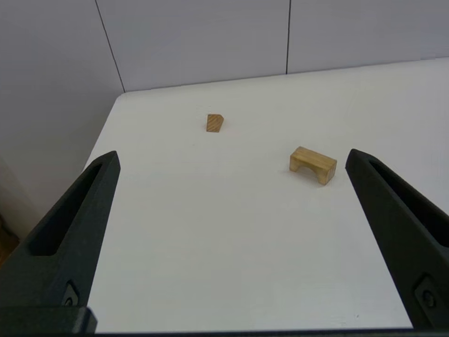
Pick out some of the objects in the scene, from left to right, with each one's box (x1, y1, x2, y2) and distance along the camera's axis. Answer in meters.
- small wooden block: [206, 114, 224, 132]; 0.574 m
- small wooden block: [290, 147, 337, 185]; 0.426 m

